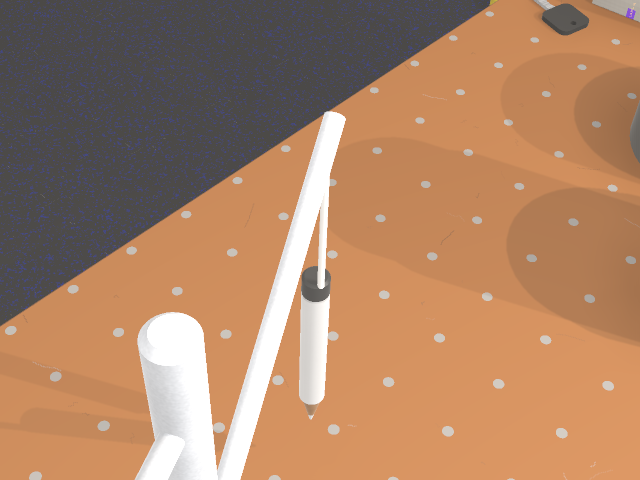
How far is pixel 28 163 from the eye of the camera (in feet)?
5.10

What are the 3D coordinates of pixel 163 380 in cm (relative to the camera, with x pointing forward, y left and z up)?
(19.7, 3.0, -2.7)

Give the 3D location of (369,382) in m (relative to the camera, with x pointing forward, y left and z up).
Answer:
(0.478, -0.023, -0.065)

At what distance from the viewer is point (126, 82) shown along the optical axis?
168.0 centimetres

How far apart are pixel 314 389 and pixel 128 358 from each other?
0.379 ft

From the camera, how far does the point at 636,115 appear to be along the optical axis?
0.58 metres

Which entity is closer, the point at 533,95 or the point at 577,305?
the point at 577,305

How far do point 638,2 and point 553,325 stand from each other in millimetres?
257

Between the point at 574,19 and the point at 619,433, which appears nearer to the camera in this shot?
the point at 619,433

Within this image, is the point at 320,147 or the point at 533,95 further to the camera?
the point at 533,95

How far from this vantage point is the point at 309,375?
1.309 feet

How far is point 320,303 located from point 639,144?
0.928 ft

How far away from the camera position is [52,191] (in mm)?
1517

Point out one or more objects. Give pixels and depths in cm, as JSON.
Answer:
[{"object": "key", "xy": [563, 17], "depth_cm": 65.7}]

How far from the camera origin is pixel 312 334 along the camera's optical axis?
37.9 centimetres

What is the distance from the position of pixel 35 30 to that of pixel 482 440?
1482 millimetres

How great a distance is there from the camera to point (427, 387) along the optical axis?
47.7cm

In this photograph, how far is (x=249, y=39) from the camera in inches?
69.31
